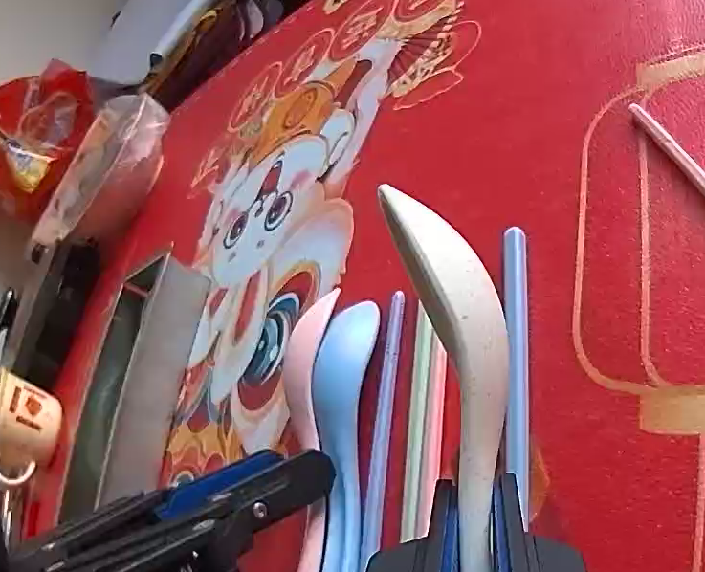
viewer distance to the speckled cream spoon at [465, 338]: 11.3 centimetres
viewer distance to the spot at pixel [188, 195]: 54.9 centimetres
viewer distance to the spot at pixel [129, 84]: 97.0 centimetres
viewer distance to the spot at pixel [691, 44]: 19.8 centimetres
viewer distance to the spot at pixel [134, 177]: 63.3 centimetres
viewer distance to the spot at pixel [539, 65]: 26.0 centimetres
